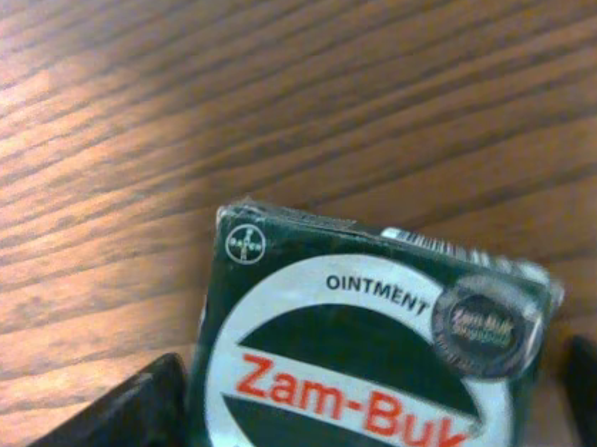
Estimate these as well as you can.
<question>How far left or right of the fingertips is the small dark green packet? Roughly is fine.</question>
<answer>Right 2 mm.</answer>
<question>In the gripper's frame of reference, is the small dark green packet up or down from the jaws' axis, and how much? Roughly is fine.</question>
<answer>Up 21 mm.</answer>
